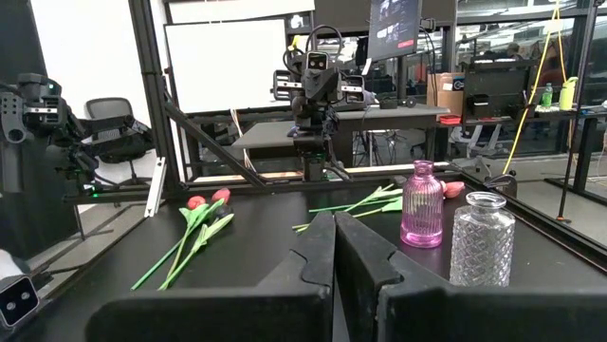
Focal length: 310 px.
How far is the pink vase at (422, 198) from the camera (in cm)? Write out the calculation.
Actual size ~ 13.0 cm
Edges: (420, 247), (425, 161)
Size in pixels = sqrt((425 - 420)**2 + (247 - 161)**2) = 86 px
Distance from the camera = focal length * actual size / size in pixels = 310 * 13.0 / 86 = 46.9 cm
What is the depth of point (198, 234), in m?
0.56
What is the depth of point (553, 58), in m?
3.01
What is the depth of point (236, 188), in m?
0.75
